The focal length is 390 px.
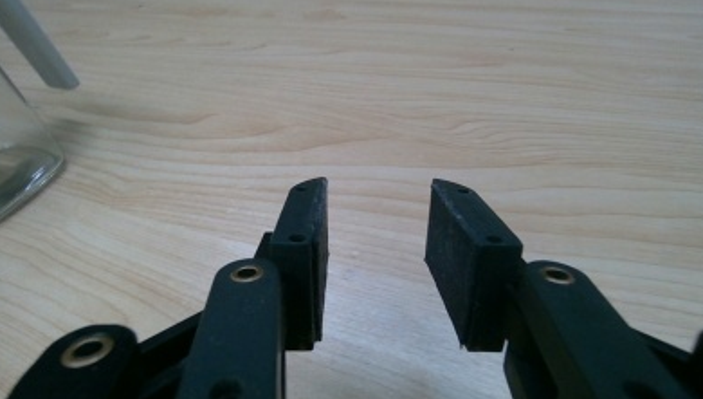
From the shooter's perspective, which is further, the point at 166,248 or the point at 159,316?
the point at 166,248

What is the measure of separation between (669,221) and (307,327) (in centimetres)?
16.6

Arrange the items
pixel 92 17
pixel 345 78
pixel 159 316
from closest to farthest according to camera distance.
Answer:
pixel 159 316 < pixel 345 78 < pixel 92 17

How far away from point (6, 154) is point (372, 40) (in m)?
0.241

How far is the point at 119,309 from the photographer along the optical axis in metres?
0.153

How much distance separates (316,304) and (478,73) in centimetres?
22.5

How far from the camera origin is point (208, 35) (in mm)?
338

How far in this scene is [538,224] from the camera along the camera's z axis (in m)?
0.167

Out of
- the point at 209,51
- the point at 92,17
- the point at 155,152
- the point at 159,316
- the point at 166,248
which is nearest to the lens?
the point at 159,316

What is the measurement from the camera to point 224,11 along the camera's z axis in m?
0.374

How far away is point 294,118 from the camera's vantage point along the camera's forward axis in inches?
9.31

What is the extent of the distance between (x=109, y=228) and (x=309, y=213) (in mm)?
146

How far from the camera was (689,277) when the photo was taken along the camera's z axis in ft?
0.476

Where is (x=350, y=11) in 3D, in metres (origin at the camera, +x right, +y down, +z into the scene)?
(-0.001, -0.168, 0.349)

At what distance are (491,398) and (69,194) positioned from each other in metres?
0.219

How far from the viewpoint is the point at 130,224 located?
7.29 inches

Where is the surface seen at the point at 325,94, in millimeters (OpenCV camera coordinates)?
(-17, -67, 252)

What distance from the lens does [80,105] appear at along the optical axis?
0.885 feet

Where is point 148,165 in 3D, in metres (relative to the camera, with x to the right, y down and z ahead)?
(-0.113, -0.019, 0.217)

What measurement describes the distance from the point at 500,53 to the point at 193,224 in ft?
0.749

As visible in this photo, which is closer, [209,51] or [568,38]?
[568,38]

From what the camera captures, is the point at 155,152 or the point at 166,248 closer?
the point at 166,248

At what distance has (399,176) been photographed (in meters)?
0.194
